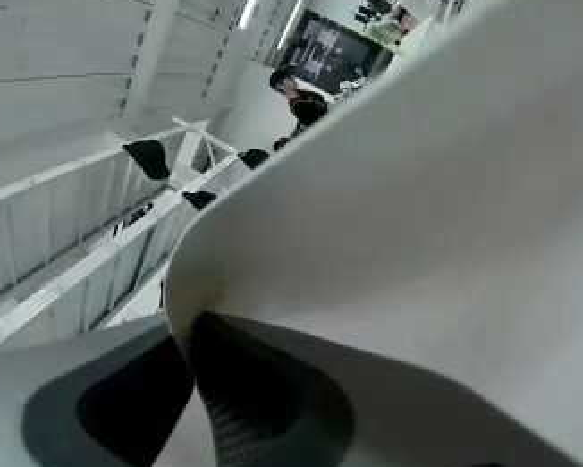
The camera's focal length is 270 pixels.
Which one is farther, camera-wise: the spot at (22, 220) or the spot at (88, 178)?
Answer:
The spot at (88, 178)
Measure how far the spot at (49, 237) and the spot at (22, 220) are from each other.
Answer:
~22 cm
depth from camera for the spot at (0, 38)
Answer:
~69 cm
